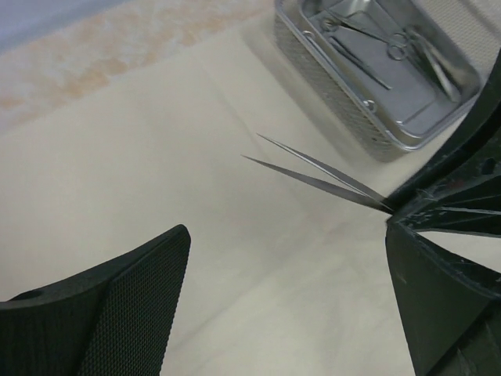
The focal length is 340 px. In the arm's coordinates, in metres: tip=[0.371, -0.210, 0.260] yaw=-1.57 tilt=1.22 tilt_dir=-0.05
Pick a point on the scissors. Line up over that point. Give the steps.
Scissors: pixel (398, 41)
Spot straight below the gripper: (259, 279)
Gap right in the picture ≈ 0.191 m
Gap up in the picture ≈ 0.337 m
Picture right, in the arm's axes = (cos(yaw), sin(yaw)) = (cos(-1.57), sin(-1.57)) = (0.001, -1.000)
Picture up, in the arm's axes = (-sin(yaw), cos(yaw)) = (1.000, 0.001)
Move = gap right × picture right + gap up × picture up = 0.191 × (0.001, -1.000) + 0.337 × (1.000, 0.001) = (0.337, -0.191) m
Target = tip + move = (0.371, -0.210) + (0.337, -0.191) = (0.708, -0.401) m
Distance to move = √(0.337² + (-0.191)²) = 0.387 m
Already lined up (within 0.02 m)? 0.387 ≥ 0.02, so no
